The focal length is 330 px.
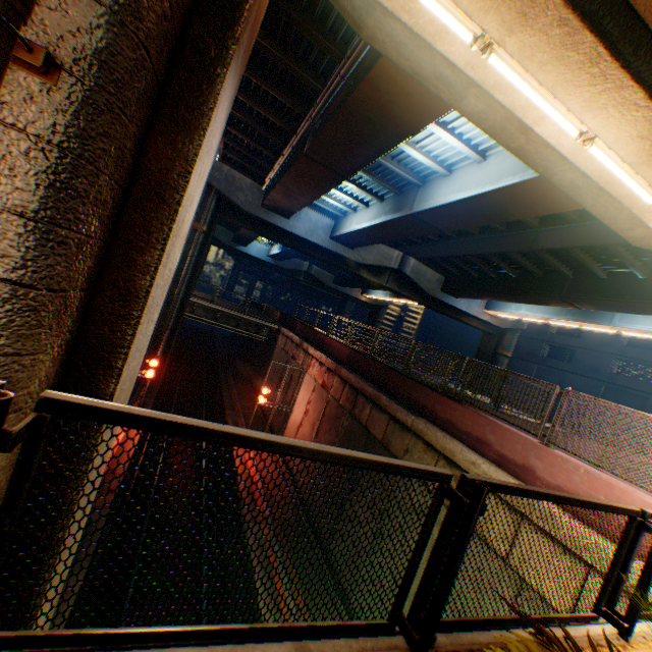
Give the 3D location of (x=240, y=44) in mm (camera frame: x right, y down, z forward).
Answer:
(-734, -2430, 2812)

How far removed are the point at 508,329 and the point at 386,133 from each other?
1158 inches

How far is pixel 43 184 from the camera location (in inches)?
70.0

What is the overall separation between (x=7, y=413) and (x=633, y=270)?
21.4 m

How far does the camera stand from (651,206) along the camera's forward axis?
632 centimetres

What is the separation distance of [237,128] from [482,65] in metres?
14.8

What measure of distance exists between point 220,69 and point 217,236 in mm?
46839

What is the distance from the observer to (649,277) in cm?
1550

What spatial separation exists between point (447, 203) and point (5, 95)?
13.2m

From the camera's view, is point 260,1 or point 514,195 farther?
point 514,195

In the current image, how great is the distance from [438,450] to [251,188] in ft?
66.1

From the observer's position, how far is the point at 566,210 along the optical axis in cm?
1028

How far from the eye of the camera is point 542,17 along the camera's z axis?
13.0 ft

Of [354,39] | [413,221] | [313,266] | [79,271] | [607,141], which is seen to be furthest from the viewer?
[313,266]

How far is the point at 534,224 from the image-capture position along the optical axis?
1491cm

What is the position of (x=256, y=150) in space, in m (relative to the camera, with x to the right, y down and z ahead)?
(-3.93, -9.91, 18.38)

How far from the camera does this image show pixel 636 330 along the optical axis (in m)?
20.0

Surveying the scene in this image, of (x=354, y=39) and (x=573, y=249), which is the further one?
(x=573, y=249)

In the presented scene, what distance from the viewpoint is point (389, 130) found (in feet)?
31.3

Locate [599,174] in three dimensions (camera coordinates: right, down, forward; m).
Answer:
(5.19, -2.87, 6.19)

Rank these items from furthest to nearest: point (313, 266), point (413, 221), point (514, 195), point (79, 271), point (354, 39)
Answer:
point (313, 266) → point (413, 221) → point (514, 195) → point (354, 39) → point (79, 271)

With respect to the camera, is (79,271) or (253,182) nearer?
(79,271)

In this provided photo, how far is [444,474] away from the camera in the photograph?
7.26 feet
